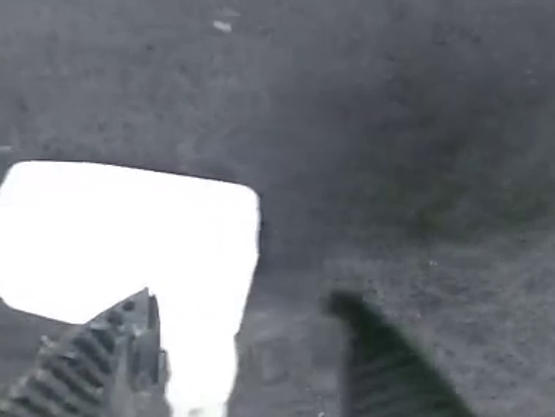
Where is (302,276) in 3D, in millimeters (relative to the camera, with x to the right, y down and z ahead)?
(5, 15, 148)

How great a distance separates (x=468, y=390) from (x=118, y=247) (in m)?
0.098

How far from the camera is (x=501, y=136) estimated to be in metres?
0.125

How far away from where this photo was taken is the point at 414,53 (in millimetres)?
114

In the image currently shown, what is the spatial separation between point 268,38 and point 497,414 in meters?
0.119

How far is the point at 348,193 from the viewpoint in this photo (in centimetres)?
13.3

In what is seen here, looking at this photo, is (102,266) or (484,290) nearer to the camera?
(102,266)

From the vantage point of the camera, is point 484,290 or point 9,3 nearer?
point 9,3

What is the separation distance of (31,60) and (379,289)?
3.43 inches

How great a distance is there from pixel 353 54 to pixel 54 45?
0.170ft

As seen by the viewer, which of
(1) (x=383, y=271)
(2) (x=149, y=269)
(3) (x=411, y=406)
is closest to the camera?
(3) (x=411, y=406)

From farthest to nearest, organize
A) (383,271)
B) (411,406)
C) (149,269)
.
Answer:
(383,271) → (149,269) → (411,406)

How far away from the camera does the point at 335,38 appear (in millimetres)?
113

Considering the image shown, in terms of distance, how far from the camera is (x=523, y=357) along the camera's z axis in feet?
0.534

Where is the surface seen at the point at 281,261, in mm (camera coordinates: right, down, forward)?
(1, 12, 145)

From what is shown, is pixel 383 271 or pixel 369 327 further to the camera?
pixel 383 271

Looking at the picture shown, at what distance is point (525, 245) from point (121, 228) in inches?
3.23

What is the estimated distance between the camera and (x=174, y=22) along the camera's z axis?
0.111 meters

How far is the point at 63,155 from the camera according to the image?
12.8cm

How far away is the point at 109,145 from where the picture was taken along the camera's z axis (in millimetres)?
126

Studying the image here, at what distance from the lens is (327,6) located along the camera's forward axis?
0.109m

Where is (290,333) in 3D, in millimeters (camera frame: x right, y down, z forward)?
(3, 30, 160)
